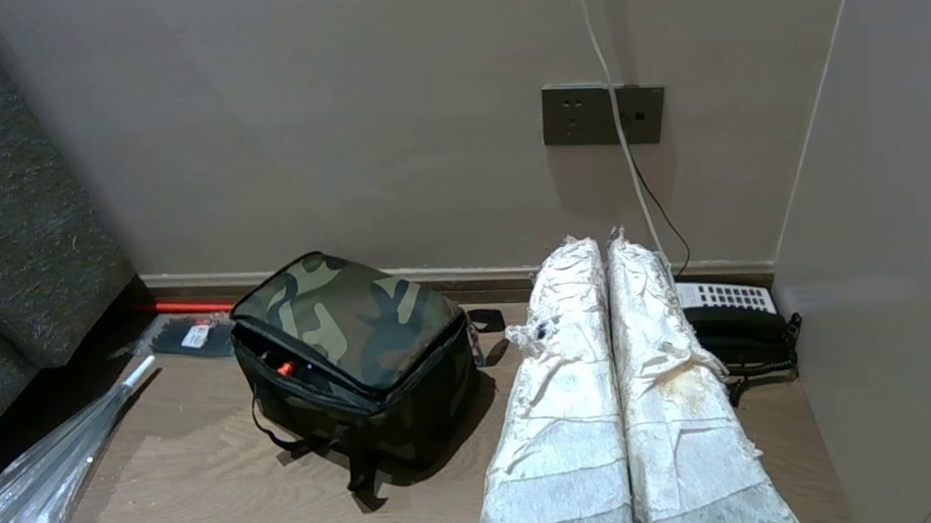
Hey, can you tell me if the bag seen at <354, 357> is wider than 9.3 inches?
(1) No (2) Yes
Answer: 2
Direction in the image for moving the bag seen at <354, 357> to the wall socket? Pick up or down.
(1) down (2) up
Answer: 2
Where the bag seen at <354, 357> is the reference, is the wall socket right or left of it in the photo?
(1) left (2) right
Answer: 2
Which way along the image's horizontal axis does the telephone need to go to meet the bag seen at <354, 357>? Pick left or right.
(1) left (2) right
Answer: 1
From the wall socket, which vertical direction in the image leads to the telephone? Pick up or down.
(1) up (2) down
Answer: 2
